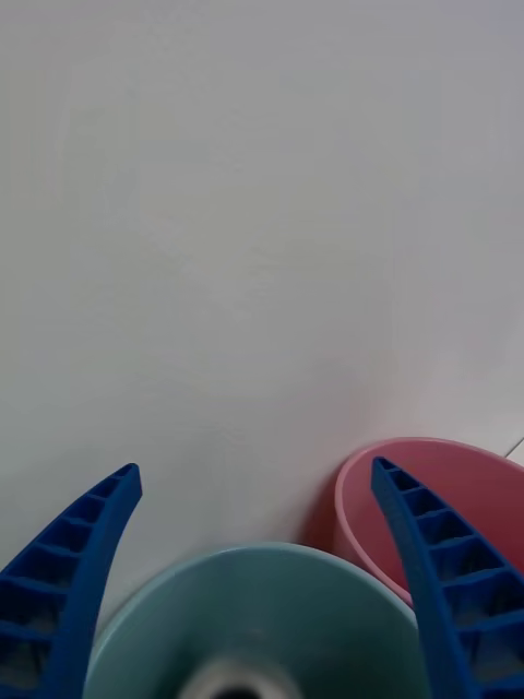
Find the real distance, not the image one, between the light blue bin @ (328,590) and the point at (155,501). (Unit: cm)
~11.5 cm
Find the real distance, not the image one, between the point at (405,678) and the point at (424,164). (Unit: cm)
~29.6 cm
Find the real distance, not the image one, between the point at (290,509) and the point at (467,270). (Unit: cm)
~24.7 cm
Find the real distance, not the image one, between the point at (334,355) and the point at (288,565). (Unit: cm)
~13.0 cm
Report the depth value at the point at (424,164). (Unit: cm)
~27.6 cm
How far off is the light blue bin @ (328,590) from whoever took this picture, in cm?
~24.6 cm
